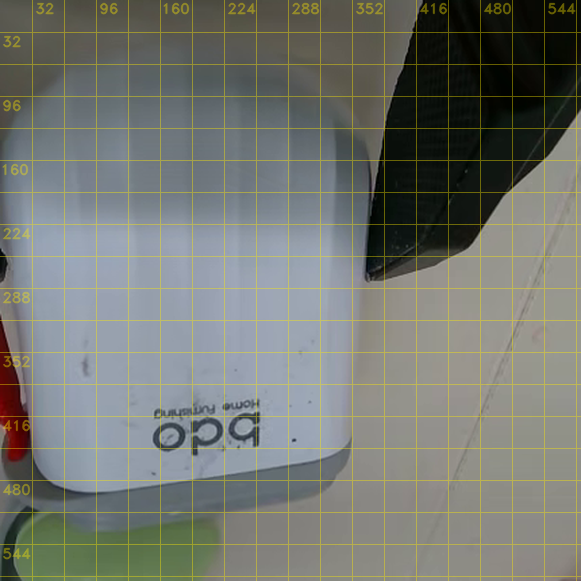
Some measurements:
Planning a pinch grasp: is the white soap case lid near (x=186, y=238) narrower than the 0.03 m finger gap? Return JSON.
{"result": false}
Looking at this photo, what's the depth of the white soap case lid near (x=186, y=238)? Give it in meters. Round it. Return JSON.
{"result_m": 0.08}
